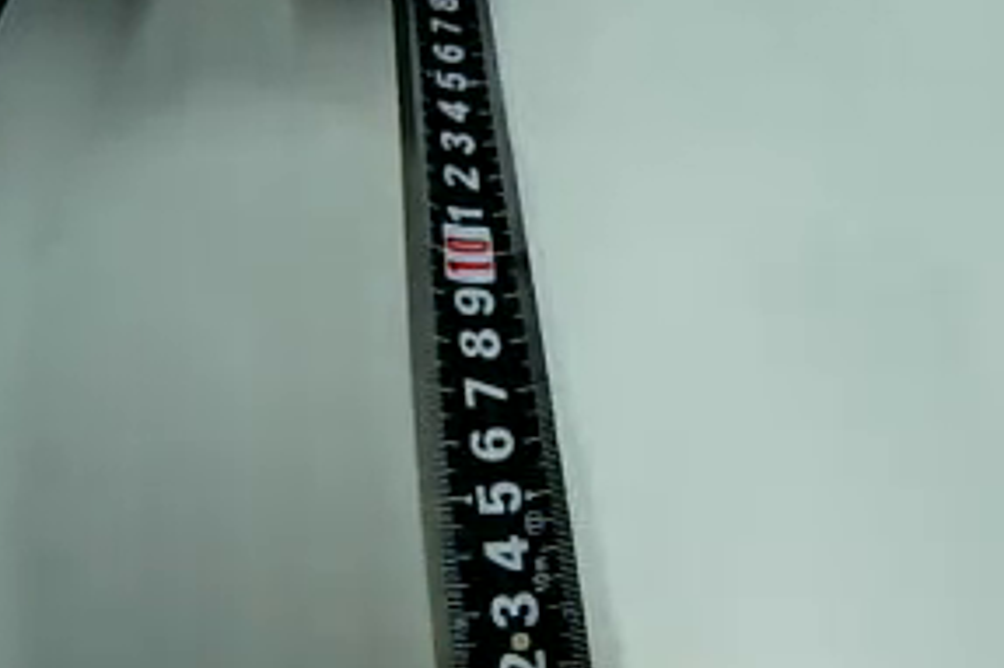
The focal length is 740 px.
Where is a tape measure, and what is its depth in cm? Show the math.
Pixel: (498, 508)
Edge pixels: (419, 390), (543, 372)
Size in the image = sqrt((543 - 419)**2 + (390 - 372)**2) = 125 px
Physical size ~ 2.2 cm
Distance = focal length * physical size / size in the image = 740 * 2.2 / 125 = 13.0 cm
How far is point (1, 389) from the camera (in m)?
0.146
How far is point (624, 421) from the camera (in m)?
0.142
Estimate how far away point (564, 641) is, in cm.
11.1
